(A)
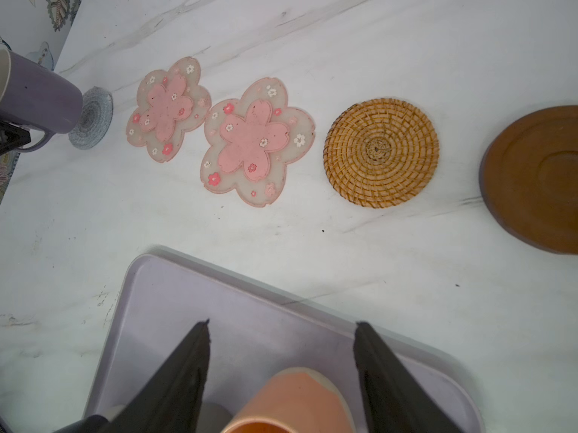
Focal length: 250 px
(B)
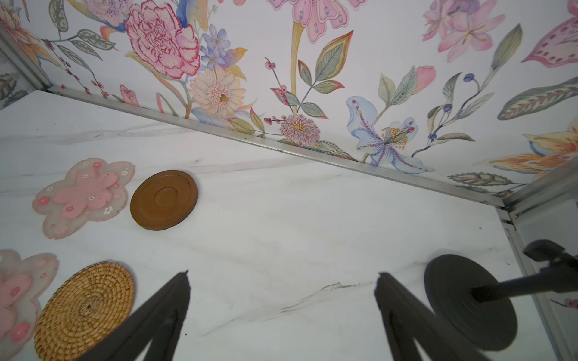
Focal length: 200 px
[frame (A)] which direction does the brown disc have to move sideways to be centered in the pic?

left

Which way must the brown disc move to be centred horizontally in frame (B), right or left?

right

